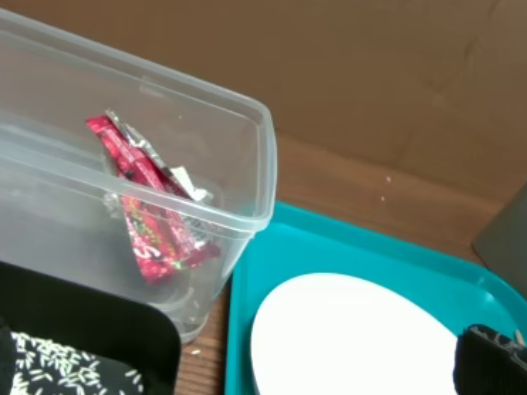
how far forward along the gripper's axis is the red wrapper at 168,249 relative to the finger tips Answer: 139 millimetres
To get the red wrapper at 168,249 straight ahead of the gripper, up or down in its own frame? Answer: down
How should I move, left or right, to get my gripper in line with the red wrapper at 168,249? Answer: left
